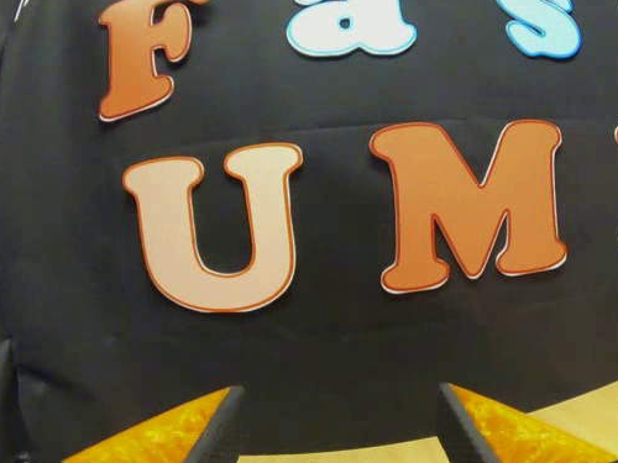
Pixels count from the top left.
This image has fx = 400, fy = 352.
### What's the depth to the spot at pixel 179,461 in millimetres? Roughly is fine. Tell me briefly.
Around 81mm.

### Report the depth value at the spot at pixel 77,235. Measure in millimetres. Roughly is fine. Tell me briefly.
That's 606mm.

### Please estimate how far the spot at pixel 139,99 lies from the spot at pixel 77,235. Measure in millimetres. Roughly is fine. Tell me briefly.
It's about 285mm.

